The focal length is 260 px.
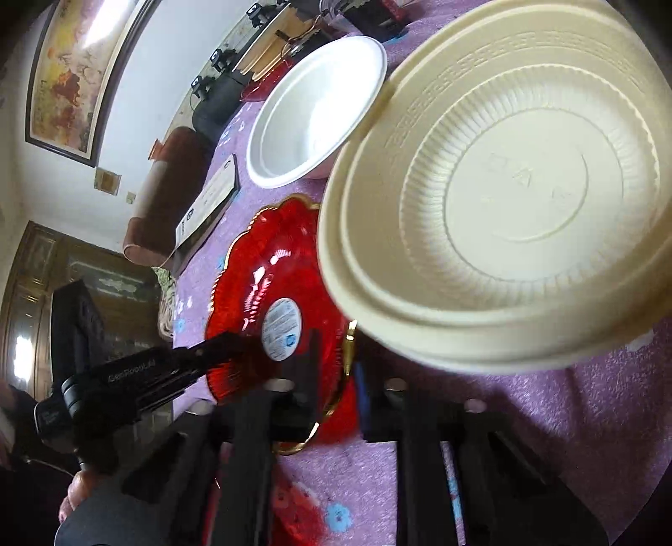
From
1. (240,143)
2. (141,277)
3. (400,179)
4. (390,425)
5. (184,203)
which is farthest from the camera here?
(141,277)

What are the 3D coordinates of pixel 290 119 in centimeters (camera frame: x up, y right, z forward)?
(12.4, -3.3, 17.9)

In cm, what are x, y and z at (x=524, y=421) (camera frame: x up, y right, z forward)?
(-5.1, 6.6, 6.0)

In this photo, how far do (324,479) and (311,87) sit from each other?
0.857 feet

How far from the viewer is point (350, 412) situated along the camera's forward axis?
4.34 inches

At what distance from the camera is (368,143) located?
10.4 cm

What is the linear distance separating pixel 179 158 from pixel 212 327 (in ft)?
5.16

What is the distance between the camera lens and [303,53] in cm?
20.6

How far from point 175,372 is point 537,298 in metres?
0.20

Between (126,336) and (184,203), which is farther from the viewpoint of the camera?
(126,336)

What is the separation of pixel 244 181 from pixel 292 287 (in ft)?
0.65

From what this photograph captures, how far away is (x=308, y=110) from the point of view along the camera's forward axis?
0.18 metres

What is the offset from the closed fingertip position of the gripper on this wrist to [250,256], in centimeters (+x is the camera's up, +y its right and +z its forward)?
(5.1, -6.3, 5.8)

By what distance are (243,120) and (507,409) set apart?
56.3cm

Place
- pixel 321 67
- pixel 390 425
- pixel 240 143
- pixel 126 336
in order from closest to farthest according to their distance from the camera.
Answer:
pixel 390 425 → pixel 321 67 → pixel 240 143 → pixel 126 336

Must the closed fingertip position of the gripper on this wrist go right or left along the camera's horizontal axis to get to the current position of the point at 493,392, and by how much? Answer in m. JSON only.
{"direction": "right", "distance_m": 0.056}

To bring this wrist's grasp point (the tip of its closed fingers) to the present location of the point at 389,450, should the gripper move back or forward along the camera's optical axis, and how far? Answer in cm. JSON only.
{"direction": "back", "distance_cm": 3.8}

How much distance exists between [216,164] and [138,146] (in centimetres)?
179.3

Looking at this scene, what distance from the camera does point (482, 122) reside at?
9.8 cm

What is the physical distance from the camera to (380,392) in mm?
76

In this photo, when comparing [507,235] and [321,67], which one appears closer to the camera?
[507,235]

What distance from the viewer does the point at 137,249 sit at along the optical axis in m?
0.99

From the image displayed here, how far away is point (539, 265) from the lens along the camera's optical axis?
72 millimetres

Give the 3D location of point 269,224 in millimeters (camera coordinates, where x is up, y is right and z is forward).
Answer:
(36, -44, 176)

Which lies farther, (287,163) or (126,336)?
(126,336)

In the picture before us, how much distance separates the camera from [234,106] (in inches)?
44.47

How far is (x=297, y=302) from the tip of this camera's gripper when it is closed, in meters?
0.04
